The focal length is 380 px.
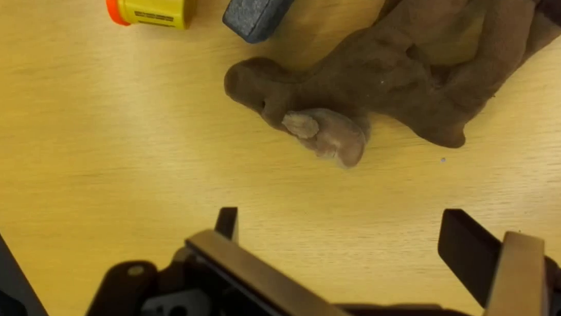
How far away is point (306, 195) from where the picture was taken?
0.374 meters

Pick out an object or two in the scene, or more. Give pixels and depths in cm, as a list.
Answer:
- plush animal (375,78): 25.3 cm

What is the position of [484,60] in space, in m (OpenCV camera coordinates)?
(0.130, -0.062, 0.247)

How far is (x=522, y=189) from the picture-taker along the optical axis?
0.326m

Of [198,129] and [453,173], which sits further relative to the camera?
[198,129]

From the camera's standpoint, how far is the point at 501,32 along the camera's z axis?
9.59 inches

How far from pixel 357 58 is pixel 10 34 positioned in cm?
34.3

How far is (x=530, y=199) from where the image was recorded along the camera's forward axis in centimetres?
32.9

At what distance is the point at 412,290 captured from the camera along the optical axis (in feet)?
1.294

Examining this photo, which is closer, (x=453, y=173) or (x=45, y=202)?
(x=453, y=173)

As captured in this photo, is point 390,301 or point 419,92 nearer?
point 419,92

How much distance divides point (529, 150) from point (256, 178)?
0.775ft

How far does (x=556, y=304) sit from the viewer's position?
0.290 ft

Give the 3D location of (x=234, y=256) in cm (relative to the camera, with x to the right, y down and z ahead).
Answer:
(-1.3, 2.8, 10.4)

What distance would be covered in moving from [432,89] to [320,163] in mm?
129

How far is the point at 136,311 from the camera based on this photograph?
0.279 ft

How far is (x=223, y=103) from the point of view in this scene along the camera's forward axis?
35.1cm

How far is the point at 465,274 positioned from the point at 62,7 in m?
0.383
